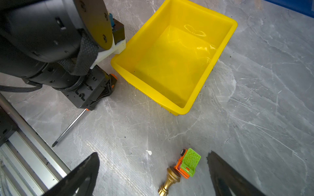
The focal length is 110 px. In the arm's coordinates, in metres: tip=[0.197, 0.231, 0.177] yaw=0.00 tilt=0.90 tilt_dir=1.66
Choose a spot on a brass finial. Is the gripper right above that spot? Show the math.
Brass finial: pixel (169, 180)
Where the gripper would land: (162, 154)
Error right in the picture ≈ 0.013 m
Error up in the picture ≈ -0.042 m
Picture right, in the arm's axes = (cos(yaw), sin(yaw)) = (cos(0.00), sin(0.00)) = (1.000, 0.000)
Picture up, in the arm's axes = (-sin(yaw), cos(yaw)) = (0.000, 1.000)
Move = error right · picture right + error up · picture up = 0.013 · (1.000, 0.000) + (-0.042) · (0.000, 1.000) = (0.013, -0.042) m
New position = tip + move = (0.197, 0.231) + (0.013, -0.042) = (0.210, 0.189) m
Distance to move = √(0.013² + (-0.042)²) = 0.044 m
Lined up (within 0.02 m)? 0.044 ≥ 0.02, so no
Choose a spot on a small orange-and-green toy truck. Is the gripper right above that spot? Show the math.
Small orange-and-green toy truck: pixel (187, 162)
Where the gripper would land: (162, 154)
Error right in the picture ≈ 0.049 m
Error up in the picture ≈ -0.013 m
Picture right, in the arm's axes = (cos(yaw), sin(yaw)) = (cos(0.00), sin(0.00)) = (1.000, 0.000)
Picture up, in the arm's axes = (-sin(yaw), cos(yaw)) = (0.000, 1.000)
Move = error right · picture right + error up · picture up = 0.049 · (1.000, 0.000) + (-0.013) · (0.000, 1.000) = (0.049, -0.013) m
New position = tip + move = (0.197, 0.231) + (0.049, -0.013) = (0.246, 0.218) m
Distance to move = √(0.049² + (-0.013)²) = 0.051 m
Lined up (within 0.02 m)? 0.051 ≥ 0.02, so no
